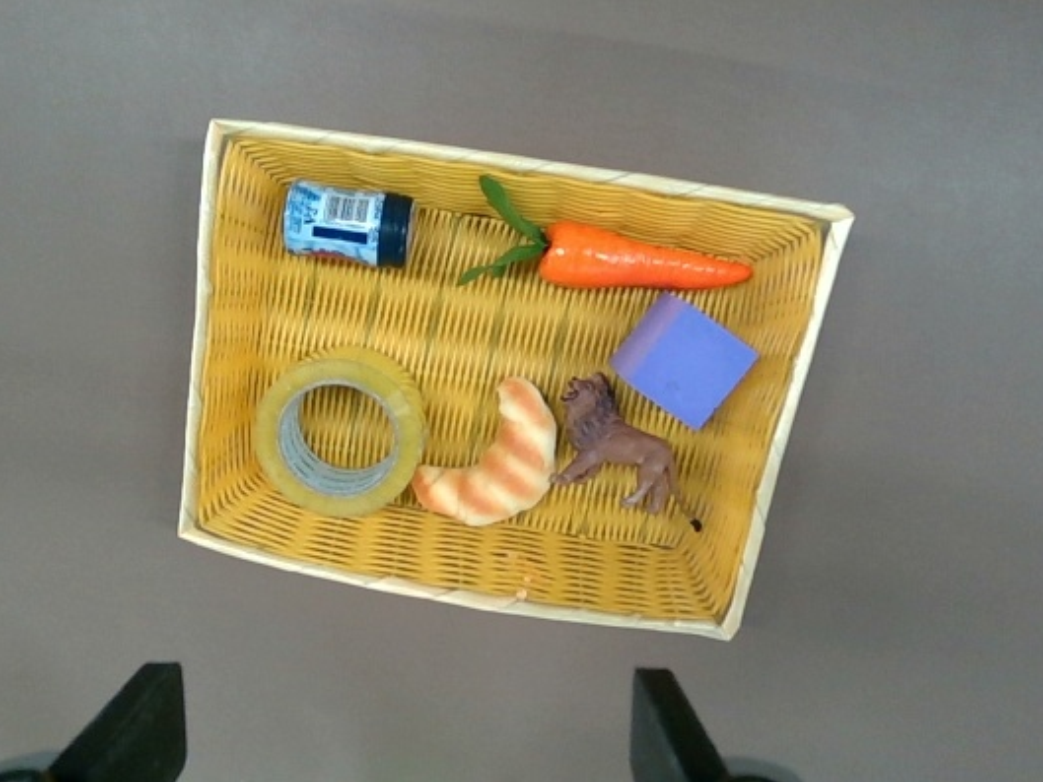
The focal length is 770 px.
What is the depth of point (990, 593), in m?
0.565
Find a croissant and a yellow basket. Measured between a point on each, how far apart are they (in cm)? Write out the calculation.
Croissant: at (489, 465), depth ≈ 53.1 cm
Yellow basket: at (519, 164), depth ≈ 44.9 cm
Gap across the image ≈ 18.4 cm
Depth gap = 53.1 - 44.9 = 8.2 cm
Straight-line distance = √(gap across the image² + depth gap²) = √(18.4² + 8.2²) = 20.1 cm
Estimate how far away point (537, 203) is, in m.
0.486
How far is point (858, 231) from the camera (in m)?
0.511
